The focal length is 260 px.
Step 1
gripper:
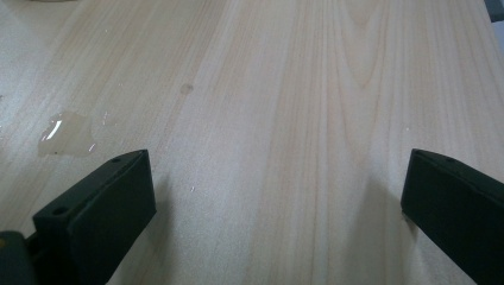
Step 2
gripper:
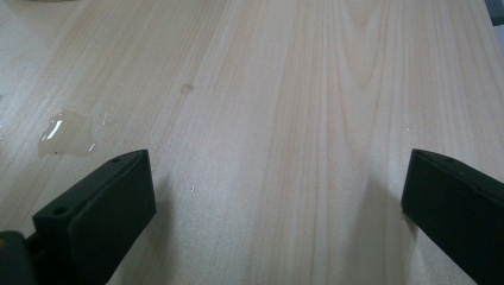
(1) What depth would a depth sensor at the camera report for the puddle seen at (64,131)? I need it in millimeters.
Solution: 110 millimeters
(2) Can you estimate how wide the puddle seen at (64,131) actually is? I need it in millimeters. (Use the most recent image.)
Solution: 20 millimeters
